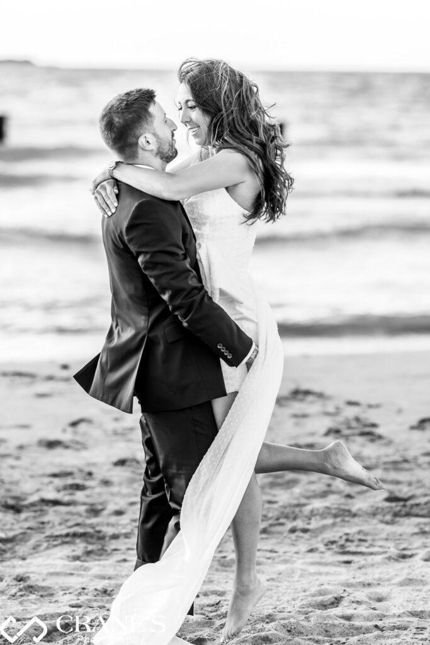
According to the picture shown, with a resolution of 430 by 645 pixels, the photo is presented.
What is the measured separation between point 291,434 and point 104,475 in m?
1.73

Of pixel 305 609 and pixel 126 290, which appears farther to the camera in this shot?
pixel 305 609

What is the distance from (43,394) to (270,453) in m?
6.69

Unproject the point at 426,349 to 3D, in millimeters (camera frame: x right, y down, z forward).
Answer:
(1974, 256, 14953)

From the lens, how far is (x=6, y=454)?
33.5ft

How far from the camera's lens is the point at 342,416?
11.5 metres

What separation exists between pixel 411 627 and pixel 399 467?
3771 millimetres

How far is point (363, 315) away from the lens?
56.8 feet

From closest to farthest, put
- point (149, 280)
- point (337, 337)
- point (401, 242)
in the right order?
point (149, 280) < point (337, 337) < point (401, 242)

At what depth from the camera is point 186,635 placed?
19.8 feet

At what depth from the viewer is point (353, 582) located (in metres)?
7.02

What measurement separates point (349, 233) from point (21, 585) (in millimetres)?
19763

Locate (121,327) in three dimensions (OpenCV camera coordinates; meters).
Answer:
(-0.31, 0.02, 5.41)

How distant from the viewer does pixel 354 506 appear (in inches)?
346

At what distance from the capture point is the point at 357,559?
761cm

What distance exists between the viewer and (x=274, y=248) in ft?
79.5

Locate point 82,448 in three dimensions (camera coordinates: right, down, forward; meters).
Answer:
(-0.86, 0.82, 10.38)

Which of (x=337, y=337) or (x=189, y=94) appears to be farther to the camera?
(x=337, y=337)

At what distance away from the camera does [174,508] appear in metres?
5.57

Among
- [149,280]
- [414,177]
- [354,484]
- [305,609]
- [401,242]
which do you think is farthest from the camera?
[414,177]

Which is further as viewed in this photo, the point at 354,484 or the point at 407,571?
the point at 354,484

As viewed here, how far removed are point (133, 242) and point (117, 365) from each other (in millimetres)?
570

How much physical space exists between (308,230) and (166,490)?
20.8m
